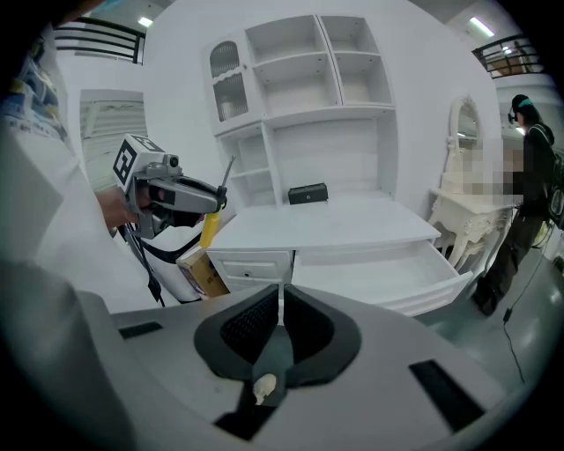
the yellow handle seen at x=210, y=230 distance to camera (cm) ... 19.1
the surface at x=186, y=126 depth (cm) ... 87.1
camera-to-surface at x=309, y=173 distance (cm) ... 88.4
estimated depth of the surface at x=174, y=121 (cm) ... 85.7
depth reading for the surface at x=332, y=261 (cm) ... 51.7
the yellow handle seen at x=210, y=230 ↔ the surface at x=352, y=111 distance (cm) ... 84.9
measured depth of the surface at x=333, y=274 (cm) ... 46.9
Euclidean distance the surface at x=309, y=173 to the surface at x=174, y=121 (cm) ... 133.7
